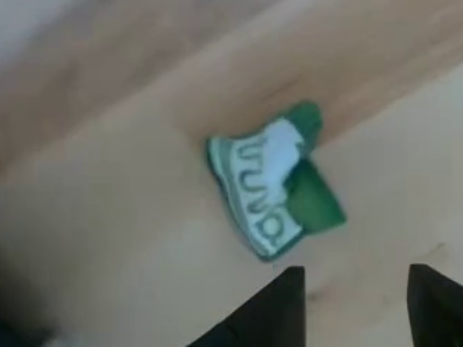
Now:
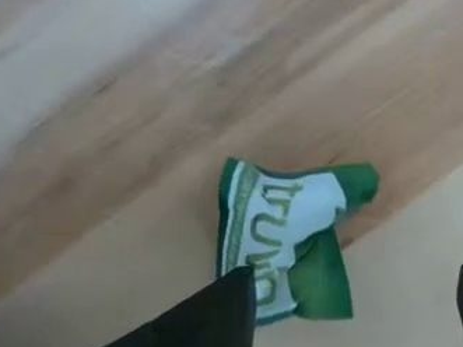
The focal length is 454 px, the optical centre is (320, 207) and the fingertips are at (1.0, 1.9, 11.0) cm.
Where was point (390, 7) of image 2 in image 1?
out of view
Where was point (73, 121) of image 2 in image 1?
[78, 22]
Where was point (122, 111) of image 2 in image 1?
[119, 18]
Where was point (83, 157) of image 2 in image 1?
[86, 54]
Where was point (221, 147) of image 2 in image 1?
[201, 61]
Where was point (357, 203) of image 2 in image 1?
[313, 132]
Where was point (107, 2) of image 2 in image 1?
out of view
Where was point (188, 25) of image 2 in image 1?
out of view
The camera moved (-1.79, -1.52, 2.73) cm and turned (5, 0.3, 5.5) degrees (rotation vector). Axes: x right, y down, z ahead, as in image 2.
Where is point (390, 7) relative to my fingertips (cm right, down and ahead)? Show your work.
Match in image 1: out of view, so can't triangulate
Depth by eye ≈ 13.2 cm
Right of the camera = (x - centre x) * depth / focal length = (390 - 320) * 13.2 / 454 = 2.0 cm
Down from the camera = (y - centre y) * depth / focal length = (7 - 207) * 13.2 / 454 = -5.8 cm
Offset = (right, down, depth) - fingertips = (2.0, -5.8, 13.2) - (1.0, 1.9, 11.0) = (1.0, -7.7, 2.2) cm
Would closing now pinch that exact spot? no
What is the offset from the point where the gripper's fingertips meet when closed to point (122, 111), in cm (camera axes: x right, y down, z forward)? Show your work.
Match in image 1: (119, 18)
Lens distortion: small
With the camera's turn undone = (119, 18) rotated by (-5, -0.3, -5.5) degrees = (107, 82)
Shift in y = 82 - 111 = -29 px
Pixels from centre = 82 - 207 = -125 px
Depth = (focal length * move down - pixels from centre * move ahead) / shift = (454 * (-1.52) - (-125) * 2.73) / (-29) = (-690.08 - (-341.25)) / (-29) = -348.83 / (-29) = 12.0 cm
Right of the camera = (x - centre x) * depth / focal length = (122 - 320) * 12.0 / 454 = -5.2 cm
Down from the camera = (y - centre y) * depth / focal length = (111 - 207) * 12.0 / 454 = -2.5 cm
Offset = (right, down, depth) - fingertips = (-5.2, -2.5, 12.0) - (1.0, 1.9, 11.0) = (-6.2, -4.4, 1.0) cm
Would closing now pinch that exact spot? no
